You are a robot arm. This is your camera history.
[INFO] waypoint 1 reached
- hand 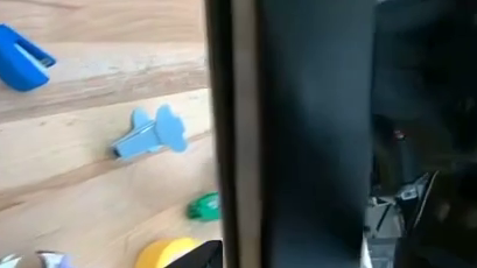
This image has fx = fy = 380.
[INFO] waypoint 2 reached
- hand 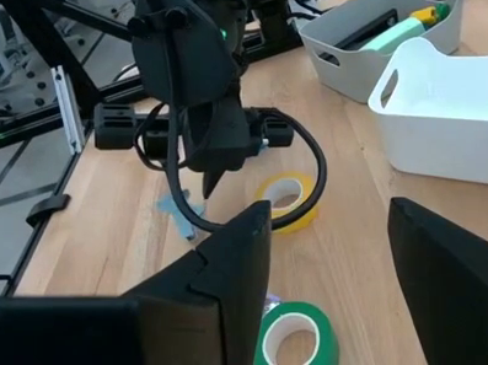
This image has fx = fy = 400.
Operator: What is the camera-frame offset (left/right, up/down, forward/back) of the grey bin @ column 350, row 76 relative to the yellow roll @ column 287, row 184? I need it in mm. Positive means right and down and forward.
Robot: [+79, -127, +75]
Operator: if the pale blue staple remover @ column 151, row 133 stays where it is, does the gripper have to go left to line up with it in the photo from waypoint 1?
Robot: yes
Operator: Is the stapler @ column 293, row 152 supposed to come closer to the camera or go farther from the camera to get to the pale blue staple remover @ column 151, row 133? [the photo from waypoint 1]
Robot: farther
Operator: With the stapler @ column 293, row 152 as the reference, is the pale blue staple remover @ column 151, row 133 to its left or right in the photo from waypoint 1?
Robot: left
